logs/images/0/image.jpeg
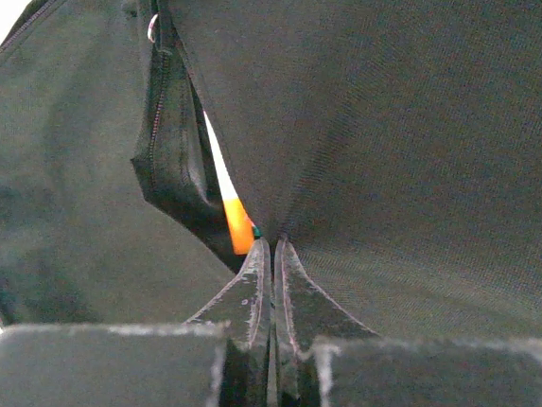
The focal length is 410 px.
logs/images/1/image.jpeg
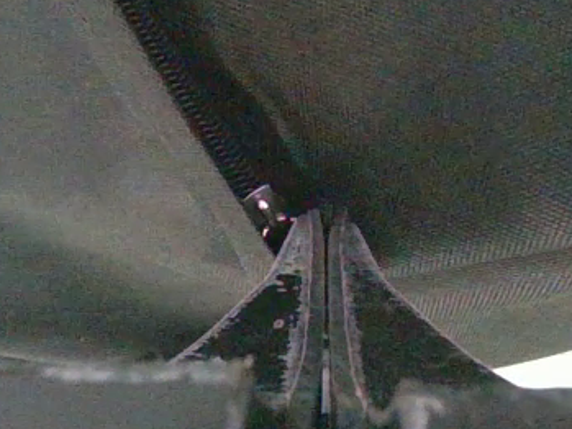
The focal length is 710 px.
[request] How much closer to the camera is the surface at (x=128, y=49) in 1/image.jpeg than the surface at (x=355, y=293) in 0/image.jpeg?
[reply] 6.1 centimeters
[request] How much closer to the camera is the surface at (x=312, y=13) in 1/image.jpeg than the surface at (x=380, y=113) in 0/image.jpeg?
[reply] 5.9 centimeters
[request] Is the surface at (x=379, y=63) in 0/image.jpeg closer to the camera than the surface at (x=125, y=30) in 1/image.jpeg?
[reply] no
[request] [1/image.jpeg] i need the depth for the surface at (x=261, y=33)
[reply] about 14.4 centimeters
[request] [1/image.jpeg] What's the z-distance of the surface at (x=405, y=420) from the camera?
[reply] about 3.7 centimeters
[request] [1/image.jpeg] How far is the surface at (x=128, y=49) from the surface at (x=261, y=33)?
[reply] about 3.0 centimeters
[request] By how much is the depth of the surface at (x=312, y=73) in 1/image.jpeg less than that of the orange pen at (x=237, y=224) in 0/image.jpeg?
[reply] 7.1 centimeters
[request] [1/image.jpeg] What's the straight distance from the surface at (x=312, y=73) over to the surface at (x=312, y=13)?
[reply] about 1.2 centimeters
